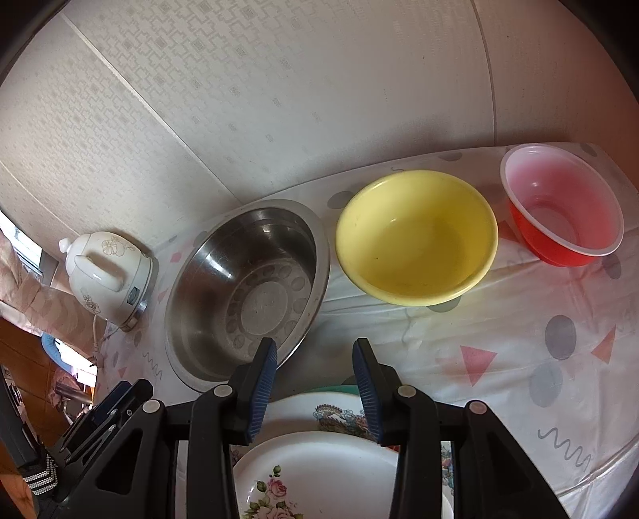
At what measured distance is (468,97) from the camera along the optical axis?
0.625ft

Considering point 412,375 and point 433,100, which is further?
point 433,100

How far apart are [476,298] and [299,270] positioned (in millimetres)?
156

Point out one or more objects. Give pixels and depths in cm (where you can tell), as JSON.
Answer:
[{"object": "larger patterned plate", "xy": [340, 411], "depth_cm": 12.3}, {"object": "kettle", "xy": [107, 275], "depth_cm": 25.3}, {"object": "table", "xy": [519, 379]}, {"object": "yellow bowl", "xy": [415, 236], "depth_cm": 19.2}]

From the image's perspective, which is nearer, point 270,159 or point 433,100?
point 433,100

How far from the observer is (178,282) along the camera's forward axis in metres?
0.230

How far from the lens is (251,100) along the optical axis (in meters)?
0.216

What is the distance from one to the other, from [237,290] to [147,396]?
0.147 metres

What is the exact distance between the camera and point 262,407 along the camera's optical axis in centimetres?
8.1

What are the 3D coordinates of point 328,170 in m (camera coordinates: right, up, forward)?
(0.018, 0.144, 0.304)

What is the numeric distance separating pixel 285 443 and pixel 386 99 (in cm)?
33.1

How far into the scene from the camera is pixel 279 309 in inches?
8.73

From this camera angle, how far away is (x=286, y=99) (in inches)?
8.61

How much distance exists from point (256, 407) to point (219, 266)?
0.199m

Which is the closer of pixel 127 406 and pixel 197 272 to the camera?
pixel 127 406

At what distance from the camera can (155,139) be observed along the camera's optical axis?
9.35 inches

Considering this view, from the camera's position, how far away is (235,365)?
199mm

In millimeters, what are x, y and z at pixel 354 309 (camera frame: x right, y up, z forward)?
(31, -24, 188)
